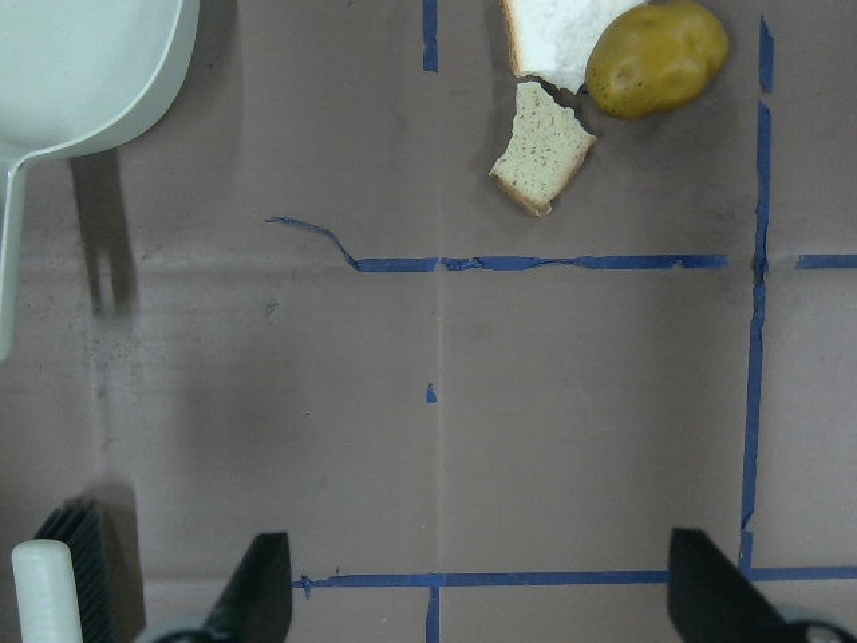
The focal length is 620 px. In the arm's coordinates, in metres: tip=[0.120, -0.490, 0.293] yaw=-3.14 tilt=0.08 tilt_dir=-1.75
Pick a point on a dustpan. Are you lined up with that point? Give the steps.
Dustpan: at (94, 70)
Where the gripper would land: (443, 385)
Offset right in the picture: about -0.239 m
Offset up in the picture: about 0.228 m
Picture right, in the arm's axes = (cos(yaw), sin(yaw)) = (cos(-3.14), sin(-3.14)) = (-1.000, -0.002)
Picture up, in the arm's axes = (-sin(yaw), cos(yaw)) = (0.002, -1.000)
Move = offset right * picture right + offset up * picture up = -0.239 * (-1.000, -0.002) + 0.228 * (0.002, -1.000) = (0.239, -0.228) m
New position = tip + move = (0.120, -0.490) + (0.239, -0.228) = (0.359, -0.718) m
Length of the move = sqrt(0.239^2 + (-0.228)^2) = 0.330 m
Lined up (within 0.02 m)? 0.330 >= 0.02, so no
